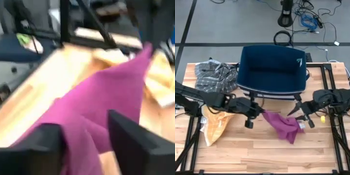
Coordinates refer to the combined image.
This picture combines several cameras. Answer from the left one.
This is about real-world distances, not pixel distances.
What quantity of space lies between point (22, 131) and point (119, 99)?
0.921 ft

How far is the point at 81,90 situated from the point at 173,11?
15.3 cm

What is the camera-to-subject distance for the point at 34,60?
1.287m

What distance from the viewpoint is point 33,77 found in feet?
1.661

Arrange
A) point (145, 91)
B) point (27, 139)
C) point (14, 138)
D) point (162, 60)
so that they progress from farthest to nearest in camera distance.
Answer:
point (162, 60) → point (145, 91) → point (14, 138) → point (27, 139)

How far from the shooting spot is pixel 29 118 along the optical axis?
0.384 m

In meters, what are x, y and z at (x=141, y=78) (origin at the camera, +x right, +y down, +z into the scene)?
(0.059, -0.009, 0.180)

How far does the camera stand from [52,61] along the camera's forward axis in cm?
59.0

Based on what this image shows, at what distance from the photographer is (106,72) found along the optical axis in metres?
0.153

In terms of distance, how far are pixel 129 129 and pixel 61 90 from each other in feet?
1.339

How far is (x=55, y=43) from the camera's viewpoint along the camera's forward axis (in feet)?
2.263

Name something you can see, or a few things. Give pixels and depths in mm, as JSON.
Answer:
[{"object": "towel", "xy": [101, 97], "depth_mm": 145}]

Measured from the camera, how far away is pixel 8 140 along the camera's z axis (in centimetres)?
33.4

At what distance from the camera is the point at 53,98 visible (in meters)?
0.444

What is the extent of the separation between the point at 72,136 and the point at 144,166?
0.040 meters

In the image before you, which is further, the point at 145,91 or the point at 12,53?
the point at 12,53

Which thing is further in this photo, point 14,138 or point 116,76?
point 14,138

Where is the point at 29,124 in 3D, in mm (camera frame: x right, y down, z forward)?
(-141, 91, 372)
